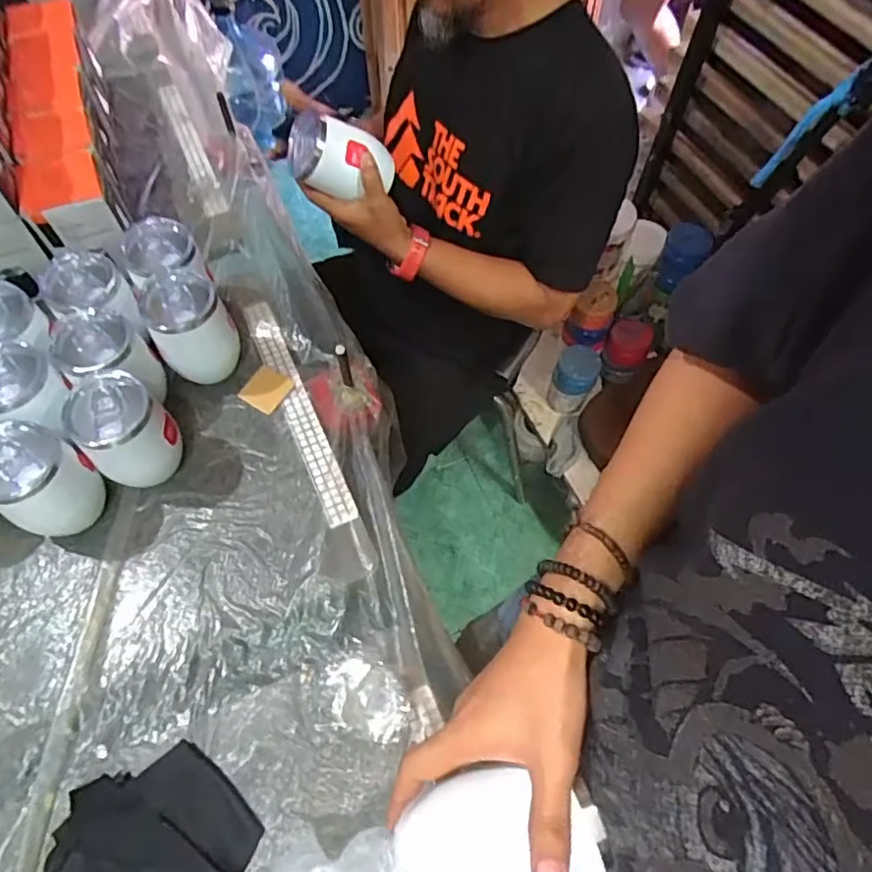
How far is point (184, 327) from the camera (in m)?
0.64
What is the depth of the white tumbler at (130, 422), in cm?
61.3
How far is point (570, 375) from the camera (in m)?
1.31
